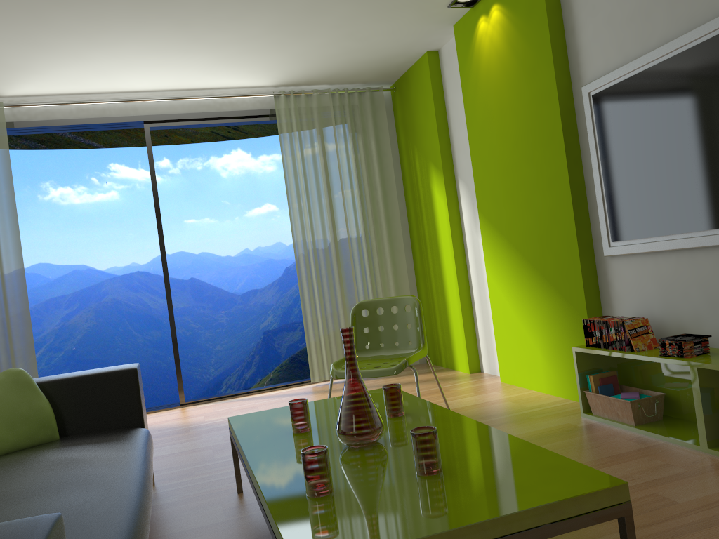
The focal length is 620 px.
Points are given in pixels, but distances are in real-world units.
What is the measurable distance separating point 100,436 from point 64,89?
3.22 meters

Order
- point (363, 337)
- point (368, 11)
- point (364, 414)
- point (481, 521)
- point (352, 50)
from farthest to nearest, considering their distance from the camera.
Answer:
point (352, 50), point (368, 11), point (363, 337), point (364, 414), point (481, 521)

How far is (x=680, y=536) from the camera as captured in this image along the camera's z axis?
1897 mm

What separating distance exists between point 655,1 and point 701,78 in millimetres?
495

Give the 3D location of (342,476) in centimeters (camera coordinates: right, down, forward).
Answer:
(-5, 60, 181)

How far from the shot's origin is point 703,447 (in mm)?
2580

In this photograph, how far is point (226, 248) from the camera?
11.5m

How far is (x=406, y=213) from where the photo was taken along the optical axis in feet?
19.3

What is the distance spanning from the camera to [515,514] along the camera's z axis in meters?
1.40

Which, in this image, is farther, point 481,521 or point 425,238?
point 425,238

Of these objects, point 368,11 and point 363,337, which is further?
point 368,11

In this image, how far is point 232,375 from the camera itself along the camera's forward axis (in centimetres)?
1142

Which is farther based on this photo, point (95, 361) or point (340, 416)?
point (95, 361)

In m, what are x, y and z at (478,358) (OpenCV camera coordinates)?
(0.97, 0.72, 5.05)

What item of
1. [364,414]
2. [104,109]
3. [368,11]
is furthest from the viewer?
[104,109]

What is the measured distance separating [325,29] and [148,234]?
7700mm

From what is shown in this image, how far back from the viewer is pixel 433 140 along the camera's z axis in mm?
5129

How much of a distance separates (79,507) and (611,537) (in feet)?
5.26

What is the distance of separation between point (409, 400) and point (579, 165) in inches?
68.9

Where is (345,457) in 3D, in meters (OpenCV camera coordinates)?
(-0.04, 0.60, 1.99)

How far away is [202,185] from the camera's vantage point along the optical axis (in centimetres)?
1142

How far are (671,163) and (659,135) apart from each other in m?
0.15

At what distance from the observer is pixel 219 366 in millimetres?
11364
